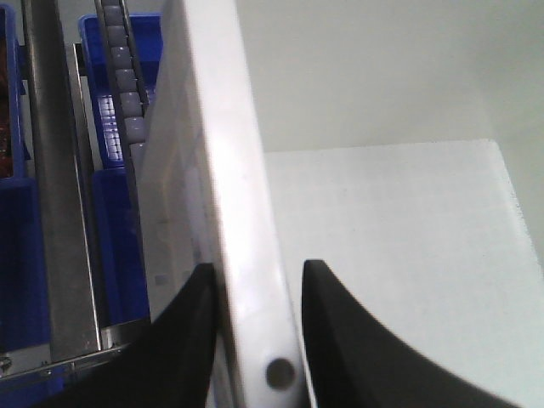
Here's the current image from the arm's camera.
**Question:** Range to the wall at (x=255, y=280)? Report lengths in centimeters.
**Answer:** 10.0 centimeters

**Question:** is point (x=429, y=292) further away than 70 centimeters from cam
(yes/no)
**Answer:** No

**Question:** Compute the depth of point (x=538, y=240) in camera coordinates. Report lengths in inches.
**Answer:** 16.1 inches

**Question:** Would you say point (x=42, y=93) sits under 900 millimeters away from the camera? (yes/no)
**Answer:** Yes

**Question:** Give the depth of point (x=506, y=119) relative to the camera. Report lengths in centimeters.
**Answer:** 40.5 centimeters

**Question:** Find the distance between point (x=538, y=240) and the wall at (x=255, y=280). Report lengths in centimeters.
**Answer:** 41.0 centimeters

